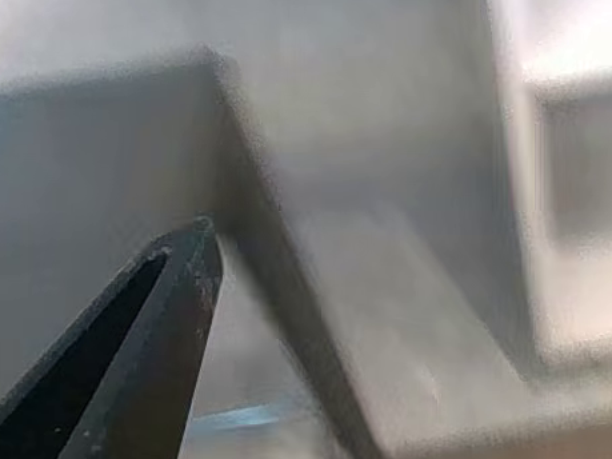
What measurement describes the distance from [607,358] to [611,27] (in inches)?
17.65

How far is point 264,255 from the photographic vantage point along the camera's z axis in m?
0.668

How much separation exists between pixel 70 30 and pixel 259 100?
57.1 centimetres

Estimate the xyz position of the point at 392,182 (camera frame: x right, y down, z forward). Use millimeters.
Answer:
(133, -71, 1307)

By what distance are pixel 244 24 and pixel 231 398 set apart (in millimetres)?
900

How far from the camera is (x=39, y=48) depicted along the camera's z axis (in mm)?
1893

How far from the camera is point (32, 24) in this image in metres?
1.969

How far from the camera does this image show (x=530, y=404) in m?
0.957

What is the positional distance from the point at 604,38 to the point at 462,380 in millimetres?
488

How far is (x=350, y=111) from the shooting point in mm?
1466

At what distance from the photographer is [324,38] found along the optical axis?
1.648 meters

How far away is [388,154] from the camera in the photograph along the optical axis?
53.47 inches

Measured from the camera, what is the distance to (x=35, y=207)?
19.30 inches

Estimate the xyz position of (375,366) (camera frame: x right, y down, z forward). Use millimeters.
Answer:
(87, 169, 1067)

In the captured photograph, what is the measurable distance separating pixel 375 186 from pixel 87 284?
2.944 ft

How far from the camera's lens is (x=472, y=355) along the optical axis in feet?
3.387

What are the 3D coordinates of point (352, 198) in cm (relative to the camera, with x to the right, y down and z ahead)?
(7.4, -4.7, 130.5)

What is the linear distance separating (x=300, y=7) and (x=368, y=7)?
142 mm
